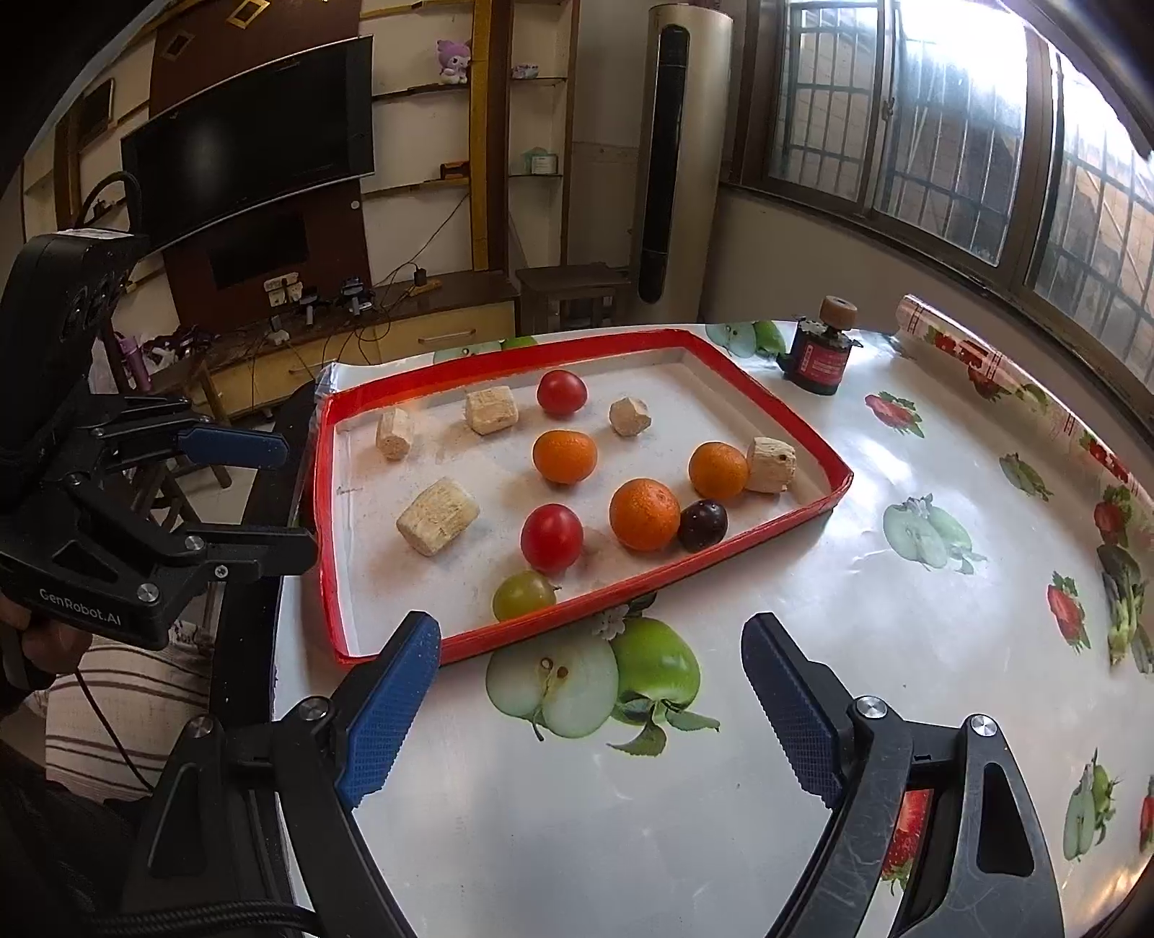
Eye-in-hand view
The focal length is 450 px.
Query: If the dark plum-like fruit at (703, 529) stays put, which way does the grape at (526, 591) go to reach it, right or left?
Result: right
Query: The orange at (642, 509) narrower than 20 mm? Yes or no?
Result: no
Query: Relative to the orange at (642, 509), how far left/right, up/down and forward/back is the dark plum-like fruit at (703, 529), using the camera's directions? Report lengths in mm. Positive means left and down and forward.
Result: [-32, 10, 8]
